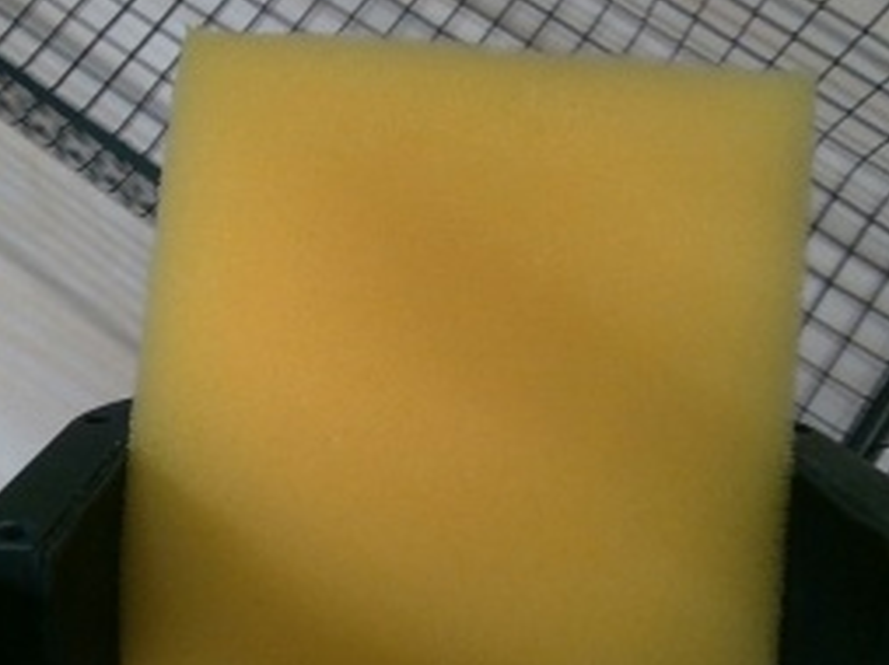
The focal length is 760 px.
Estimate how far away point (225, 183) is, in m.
0.078
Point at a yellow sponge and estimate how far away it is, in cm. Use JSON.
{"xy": [463, 435], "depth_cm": 7.6}
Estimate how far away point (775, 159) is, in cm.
7.5
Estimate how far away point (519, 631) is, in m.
0.076
